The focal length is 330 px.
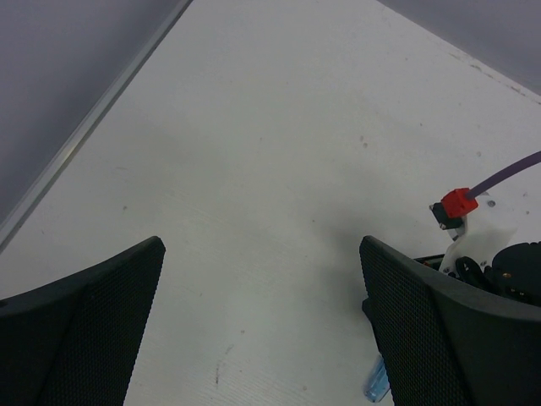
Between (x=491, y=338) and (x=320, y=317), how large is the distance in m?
0.340

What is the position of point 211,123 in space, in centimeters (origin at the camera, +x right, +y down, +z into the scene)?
(-8.2, -10.6, 42.2)

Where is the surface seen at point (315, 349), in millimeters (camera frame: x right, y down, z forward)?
(46, 165, 376)

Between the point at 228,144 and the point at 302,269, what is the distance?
0.593 ft

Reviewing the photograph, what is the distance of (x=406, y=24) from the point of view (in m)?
0.521

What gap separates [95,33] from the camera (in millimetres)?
374

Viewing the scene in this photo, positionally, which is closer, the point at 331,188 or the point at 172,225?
the point at 172,225

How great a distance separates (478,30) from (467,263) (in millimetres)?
433

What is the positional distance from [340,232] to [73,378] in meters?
0.358

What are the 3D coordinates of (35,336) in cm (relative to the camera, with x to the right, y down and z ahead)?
(-5.3, 2.9, 7.2)

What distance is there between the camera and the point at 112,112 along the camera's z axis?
403mm

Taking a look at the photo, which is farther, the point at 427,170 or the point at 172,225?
the point at 427,170

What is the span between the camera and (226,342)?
1.184 feet

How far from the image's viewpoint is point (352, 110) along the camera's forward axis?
0.464 meters

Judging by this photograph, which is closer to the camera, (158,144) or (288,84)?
(158,144)

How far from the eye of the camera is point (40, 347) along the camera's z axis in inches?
2.89

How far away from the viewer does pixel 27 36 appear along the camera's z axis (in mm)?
300

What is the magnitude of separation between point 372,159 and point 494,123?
224 millimetres

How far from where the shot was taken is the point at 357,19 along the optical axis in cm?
50.6

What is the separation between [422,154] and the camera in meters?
0.466

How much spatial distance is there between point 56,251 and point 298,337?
0.284 metres

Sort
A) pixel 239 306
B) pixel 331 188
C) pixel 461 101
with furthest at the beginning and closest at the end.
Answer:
pixel 461 101
pixel 331 188
pixel 239 306

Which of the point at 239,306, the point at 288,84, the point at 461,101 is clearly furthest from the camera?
the point at 461,101
